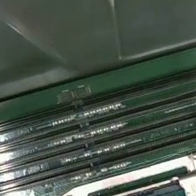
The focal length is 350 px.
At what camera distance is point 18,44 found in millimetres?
110

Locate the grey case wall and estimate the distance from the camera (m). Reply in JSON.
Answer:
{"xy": [108, 9], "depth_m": 0.094}

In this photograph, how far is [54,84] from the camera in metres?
0.186

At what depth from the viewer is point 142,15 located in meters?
0.108

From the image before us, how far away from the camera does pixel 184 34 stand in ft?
0.513

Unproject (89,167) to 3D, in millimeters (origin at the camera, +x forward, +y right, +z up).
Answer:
(180, -4, -36)

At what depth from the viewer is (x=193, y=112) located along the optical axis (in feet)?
0.577

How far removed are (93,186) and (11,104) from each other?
0.060m

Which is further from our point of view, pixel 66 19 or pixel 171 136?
pixel 171 136

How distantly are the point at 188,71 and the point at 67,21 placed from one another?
0.316 feet

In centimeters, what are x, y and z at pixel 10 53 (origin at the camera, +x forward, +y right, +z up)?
(11.9, -2.9, 1.5)

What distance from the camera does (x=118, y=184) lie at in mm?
178

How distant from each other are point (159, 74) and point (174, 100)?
15 millimetres

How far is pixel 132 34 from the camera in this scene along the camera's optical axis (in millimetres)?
129

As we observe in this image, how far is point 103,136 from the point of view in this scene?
18.0 cm

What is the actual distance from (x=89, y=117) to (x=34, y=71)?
40mm

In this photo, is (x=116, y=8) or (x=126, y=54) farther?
(x=126, y=54)

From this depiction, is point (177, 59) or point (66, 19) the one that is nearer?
point (66, 19)
